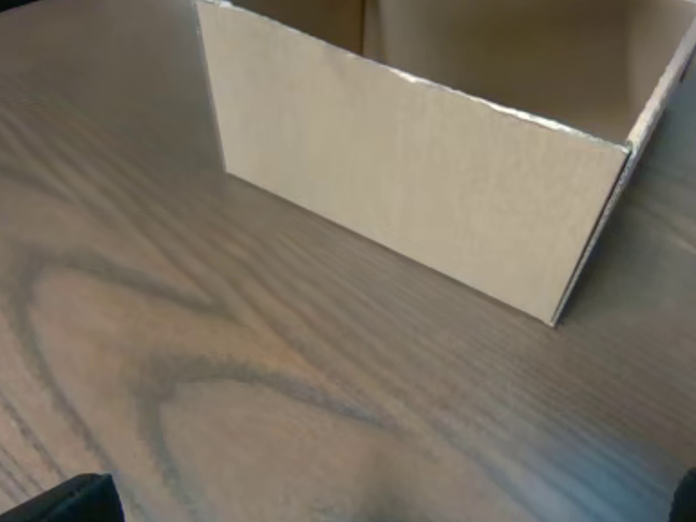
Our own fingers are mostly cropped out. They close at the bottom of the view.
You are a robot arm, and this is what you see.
Where's the box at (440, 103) relative to the claw, left or right?
Right

How far should the fingers shift up or down, in the wrist frame, to be in line with the box, in cm?
4.8 centimetres up

